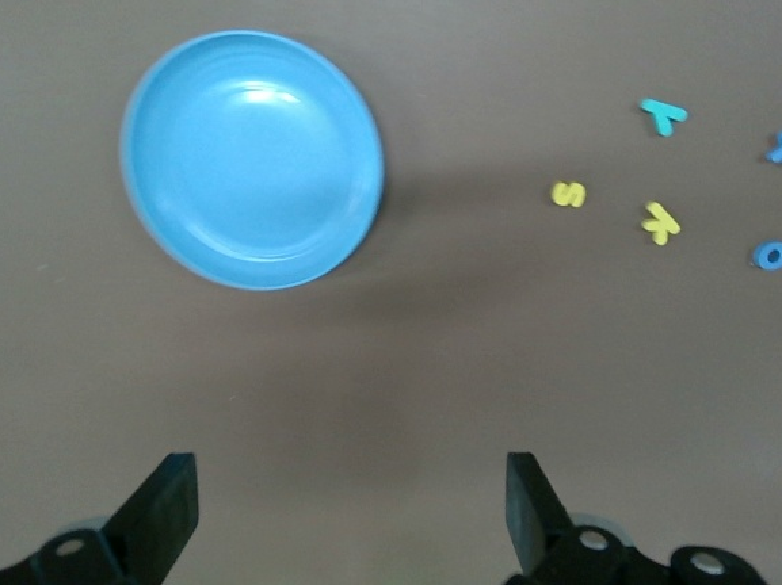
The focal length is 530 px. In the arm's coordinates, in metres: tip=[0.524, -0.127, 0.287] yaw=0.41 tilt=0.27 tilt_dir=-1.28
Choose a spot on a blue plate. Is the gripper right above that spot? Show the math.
Blue plate: pixel (254, 159)
Where the gripper would land: (383, 218)
Gap right in the picture ≈ -0.102 m
Gap up in the picture ≈ 0.052 m
Picture right, in the arm's axes = (cos(yaw), sin(yaw)) = (cos(0.41), sin(0.41)) = (0.917, 0.399)
Picture up, in the arm's axes = (-sin(yaw), cos(yaw)) = (-0.399, 0.917)
Move = gap right · picture right + gap up · picture up = -0.102 · (0.917, 0.399) + 0.052 · (-0.399, 0.917) = (-0.114, 0.007) m
Target = tip + move = (0.524, -0.127) + (-0.114, 0.007) = (0.410, -0.120) m
Distance to move = √((-0.114)² + 0.007²) = 0.114 m
Lined up (within 0.02 m)? 0.114 ≥ 0.02, so no
